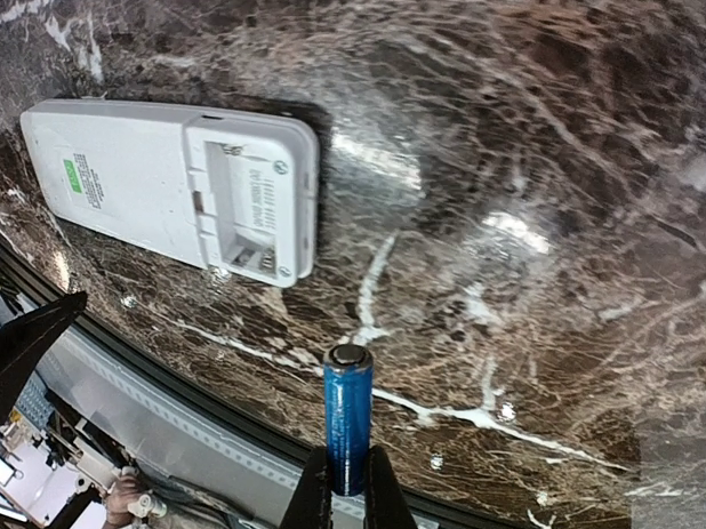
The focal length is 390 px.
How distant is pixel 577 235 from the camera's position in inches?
3.76

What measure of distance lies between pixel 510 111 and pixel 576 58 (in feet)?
0.07

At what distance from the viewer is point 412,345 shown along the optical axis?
144mm

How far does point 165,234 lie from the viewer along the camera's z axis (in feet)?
0.41

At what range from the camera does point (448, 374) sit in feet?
0.49

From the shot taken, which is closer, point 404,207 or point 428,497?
point 404,207

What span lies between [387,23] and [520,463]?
0.20 m

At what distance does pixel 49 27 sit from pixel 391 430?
24.6 centimetres

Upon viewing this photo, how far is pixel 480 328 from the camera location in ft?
0.42

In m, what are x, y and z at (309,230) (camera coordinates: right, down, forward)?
(-0.013, -0.010, 0.116)

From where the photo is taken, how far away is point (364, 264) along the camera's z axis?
0.13 metres

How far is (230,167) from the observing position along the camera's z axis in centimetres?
10.6

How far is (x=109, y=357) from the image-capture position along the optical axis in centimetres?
28.2

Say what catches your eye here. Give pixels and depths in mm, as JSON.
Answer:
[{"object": "blue battery", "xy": [347, 417], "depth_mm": 78}]

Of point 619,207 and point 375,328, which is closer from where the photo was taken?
point 619,207

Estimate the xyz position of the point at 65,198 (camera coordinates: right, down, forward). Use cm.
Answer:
(-12.3, -2.8, 13.5)

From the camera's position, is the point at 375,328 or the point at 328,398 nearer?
the point at 328,398

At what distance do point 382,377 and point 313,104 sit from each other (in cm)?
11.5
